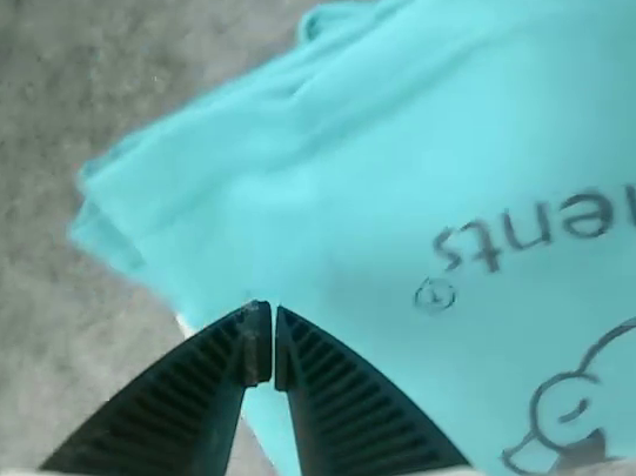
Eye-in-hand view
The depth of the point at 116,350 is eighteen centimetres.
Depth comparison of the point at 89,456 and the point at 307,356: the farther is the point at 307,356.
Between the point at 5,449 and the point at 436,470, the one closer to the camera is the point at 436,470.
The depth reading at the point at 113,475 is eight centimetres.
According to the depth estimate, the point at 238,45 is fourteen centimetres from the camera.
